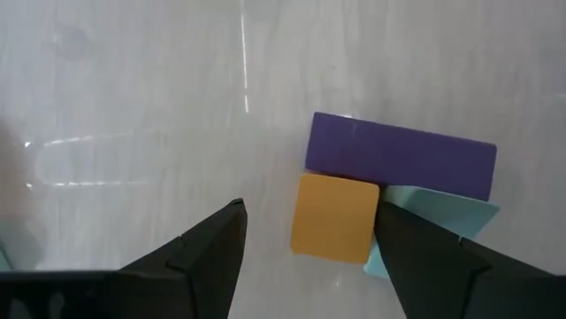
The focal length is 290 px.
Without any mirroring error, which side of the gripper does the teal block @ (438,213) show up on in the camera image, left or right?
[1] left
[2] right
2
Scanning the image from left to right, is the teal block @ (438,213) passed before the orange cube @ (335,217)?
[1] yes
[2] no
2
